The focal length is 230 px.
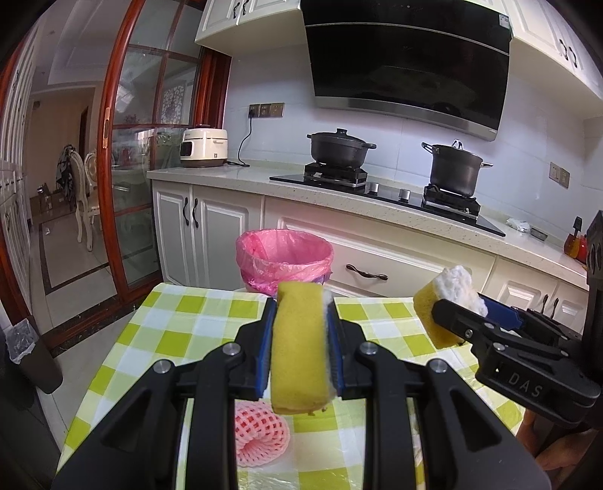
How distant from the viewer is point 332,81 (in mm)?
881

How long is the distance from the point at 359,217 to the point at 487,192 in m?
0.819

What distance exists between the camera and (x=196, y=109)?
4.123 feet

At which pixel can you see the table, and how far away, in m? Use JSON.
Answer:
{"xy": [181, 332], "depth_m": 0.359}

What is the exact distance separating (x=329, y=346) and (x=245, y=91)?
63.59 inches

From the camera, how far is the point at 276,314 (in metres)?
0.107

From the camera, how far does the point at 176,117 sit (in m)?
1.186

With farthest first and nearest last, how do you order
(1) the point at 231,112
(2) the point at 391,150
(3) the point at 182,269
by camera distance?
(1) the point at 231,112 > (3) the point at 182,269 > (2) the point at 391,150

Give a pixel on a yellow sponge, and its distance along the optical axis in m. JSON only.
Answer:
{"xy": [298, 347], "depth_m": 0.092}

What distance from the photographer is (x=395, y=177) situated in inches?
41.58

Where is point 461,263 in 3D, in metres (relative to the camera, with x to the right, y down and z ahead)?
(0.443, 0.041, 0.529)

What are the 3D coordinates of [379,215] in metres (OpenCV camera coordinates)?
(0.205, -0.086, 0.575)

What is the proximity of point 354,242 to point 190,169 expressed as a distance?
90.4cm

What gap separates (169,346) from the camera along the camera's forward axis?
321 mm

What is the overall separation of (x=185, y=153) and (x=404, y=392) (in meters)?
1.351

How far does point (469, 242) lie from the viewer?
482 millimetres

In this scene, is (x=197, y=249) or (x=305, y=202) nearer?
(x=305, y=202)

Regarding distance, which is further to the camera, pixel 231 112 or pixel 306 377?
pixel 231 112

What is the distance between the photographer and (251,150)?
1361 mm
